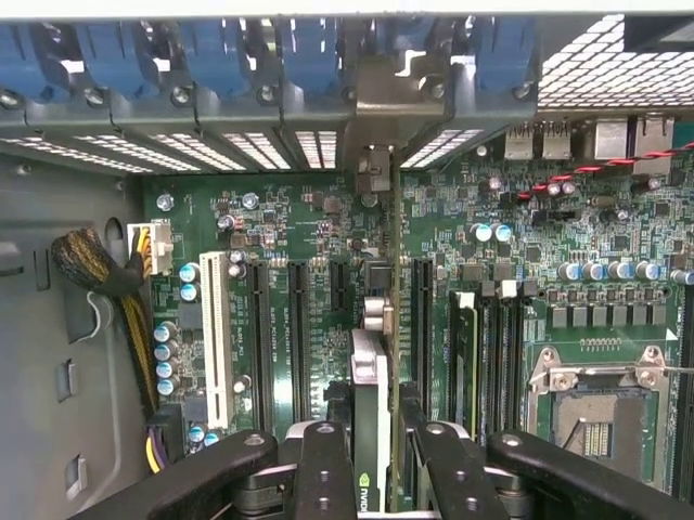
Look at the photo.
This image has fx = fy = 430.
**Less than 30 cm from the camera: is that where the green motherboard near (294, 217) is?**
Yes

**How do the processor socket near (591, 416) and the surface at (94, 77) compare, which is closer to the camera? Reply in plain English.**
The surface at (94, 77) is in front.

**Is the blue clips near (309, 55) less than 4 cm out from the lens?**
No

